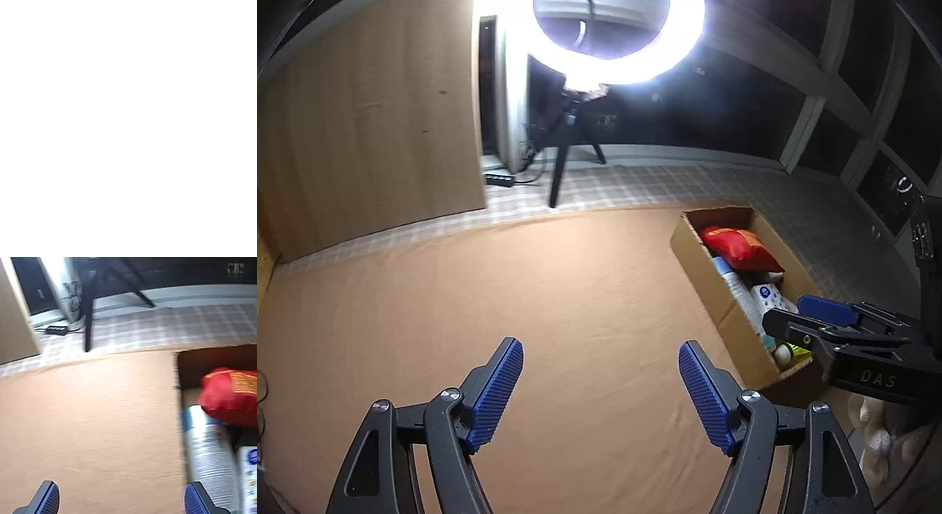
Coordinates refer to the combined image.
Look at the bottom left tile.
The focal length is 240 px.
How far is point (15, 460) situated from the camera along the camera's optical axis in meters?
0.306

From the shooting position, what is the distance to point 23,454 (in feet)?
1.016

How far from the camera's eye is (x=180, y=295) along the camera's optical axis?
1.685 feet

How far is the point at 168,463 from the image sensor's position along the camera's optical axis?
262 millimetres

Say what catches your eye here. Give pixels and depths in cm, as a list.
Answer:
- matte tan tabletop (81, 434): 31.5 cm

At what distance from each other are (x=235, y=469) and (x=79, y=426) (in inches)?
8.37

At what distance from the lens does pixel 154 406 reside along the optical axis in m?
0.324

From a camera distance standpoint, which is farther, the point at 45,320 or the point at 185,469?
the point at 45,320

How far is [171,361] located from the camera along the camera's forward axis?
37.8 centimetres

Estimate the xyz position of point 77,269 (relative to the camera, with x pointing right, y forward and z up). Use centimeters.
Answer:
(-10.5, 46.2, 25.5)

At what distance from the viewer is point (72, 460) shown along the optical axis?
28.9 cm

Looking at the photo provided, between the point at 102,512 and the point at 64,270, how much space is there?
46.1 cm

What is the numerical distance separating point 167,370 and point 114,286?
11.68 inches

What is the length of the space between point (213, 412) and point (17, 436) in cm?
28.7

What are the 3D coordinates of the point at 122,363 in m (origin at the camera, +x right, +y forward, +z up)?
(-0.010, 0.397, 0.038)

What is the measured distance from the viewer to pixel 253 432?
241 millimetres

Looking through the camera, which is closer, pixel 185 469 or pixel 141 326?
pixel 185 469

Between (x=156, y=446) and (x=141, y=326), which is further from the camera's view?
(x=141, y=326)
